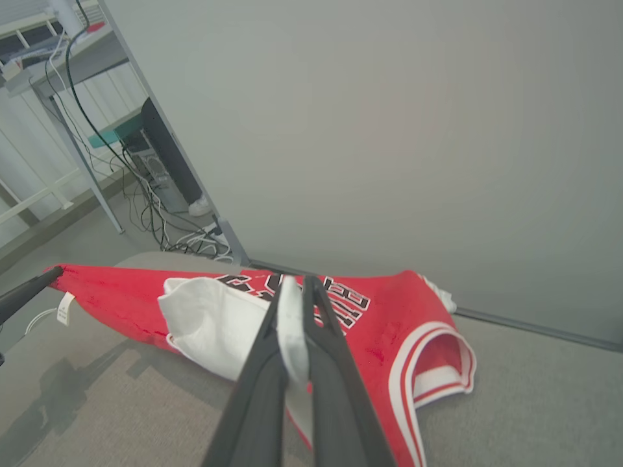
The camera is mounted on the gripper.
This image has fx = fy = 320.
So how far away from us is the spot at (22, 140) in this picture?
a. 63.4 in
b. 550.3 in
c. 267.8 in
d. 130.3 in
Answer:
a
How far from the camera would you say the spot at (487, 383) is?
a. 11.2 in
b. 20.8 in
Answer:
a
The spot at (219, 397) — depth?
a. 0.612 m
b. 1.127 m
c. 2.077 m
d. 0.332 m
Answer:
d
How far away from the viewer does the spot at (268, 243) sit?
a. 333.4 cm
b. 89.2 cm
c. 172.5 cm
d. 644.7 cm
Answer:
b
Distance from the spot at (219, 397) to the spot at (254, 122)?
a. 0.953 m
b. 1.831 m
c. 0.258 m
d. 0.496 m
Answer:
d
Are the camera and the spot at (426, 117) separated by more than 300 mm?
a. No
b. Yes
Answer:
b
